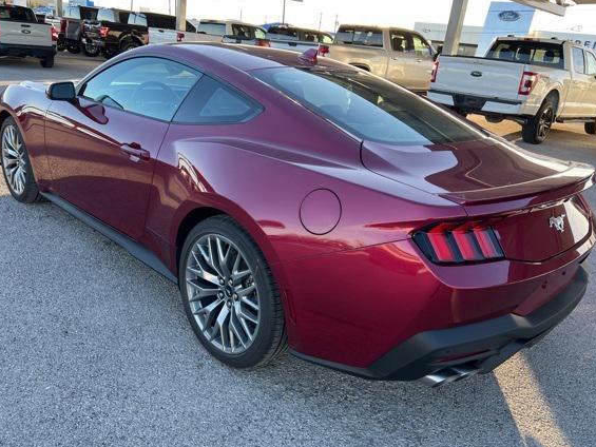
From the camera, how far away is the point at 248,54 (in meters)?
3.23

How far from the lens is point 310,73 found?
3138mm

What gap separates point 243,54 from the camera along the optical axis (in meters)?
3.21

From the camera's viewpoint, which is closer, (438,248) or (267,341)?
(438,248)

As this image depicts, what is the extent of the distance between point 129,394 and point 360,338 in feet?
3.70

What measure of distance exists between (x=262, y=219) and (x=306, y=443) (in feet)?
3.21

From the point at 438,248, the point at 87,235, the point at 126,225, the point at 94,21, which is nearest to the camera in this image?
the point at 438,248

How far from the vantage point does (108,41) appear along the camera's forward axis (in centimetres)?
2173

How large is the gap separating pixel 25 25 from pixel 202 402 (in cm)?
1649

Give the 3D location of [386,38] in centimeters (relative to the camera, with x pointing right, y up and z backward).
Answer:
(229, 478, -1364)

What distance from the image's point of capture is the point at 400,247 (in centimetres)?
198

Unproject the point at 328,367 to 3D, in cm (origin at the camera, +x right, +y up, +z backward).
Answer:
(13, -63, -232)

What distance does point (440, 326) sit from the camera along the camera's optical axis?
6.59ft

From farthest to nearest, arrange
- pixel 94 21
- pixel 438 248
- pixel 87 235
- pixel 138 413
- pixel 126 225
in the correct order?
pixel 94 21, pixel 87 235, pixel 126 225, pixel 138 413, pixel 438 248

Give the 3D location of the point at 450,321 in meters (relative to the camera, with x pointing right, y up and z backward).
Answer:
(0.58, -0.37, -2.01)

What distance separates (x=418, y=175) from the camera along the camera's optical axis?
219 cm

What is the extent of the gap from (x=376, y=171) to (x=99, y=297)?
2.00 m

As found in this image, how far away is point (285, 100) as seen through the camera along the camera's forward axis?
2.66 metres

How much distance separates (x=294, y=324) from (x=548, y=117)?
980 cm

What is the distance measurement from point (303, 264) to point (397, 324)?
45cm

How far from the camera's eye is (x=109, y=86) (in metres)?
3.63

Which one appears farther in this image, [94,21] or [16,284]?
[94,21]
